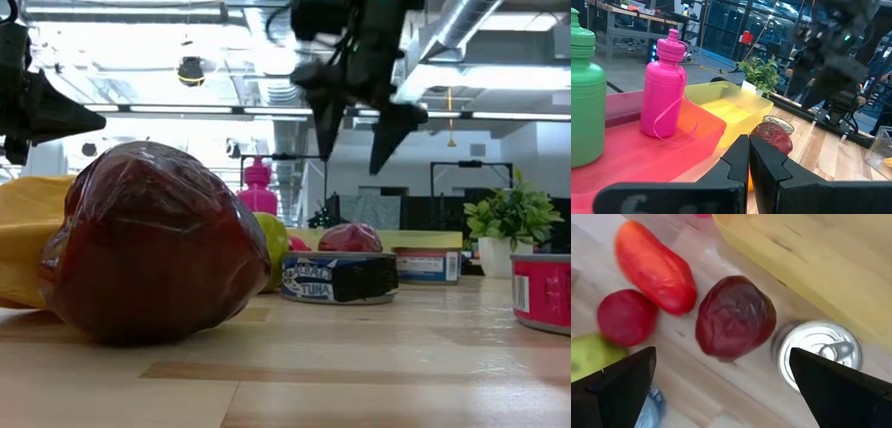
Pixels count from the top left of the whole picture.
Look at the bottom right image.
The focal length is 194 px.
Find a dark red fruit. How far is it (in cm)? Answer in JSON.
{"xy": [735, 316], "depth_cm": 17.5}
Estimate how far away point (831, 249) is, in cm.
22.3
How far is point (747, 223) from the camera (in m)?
0.228
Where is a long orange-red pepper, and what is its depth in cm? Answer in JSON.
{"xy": [656, 267], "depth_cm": 19.3}
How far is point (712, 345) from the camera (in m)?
0.187
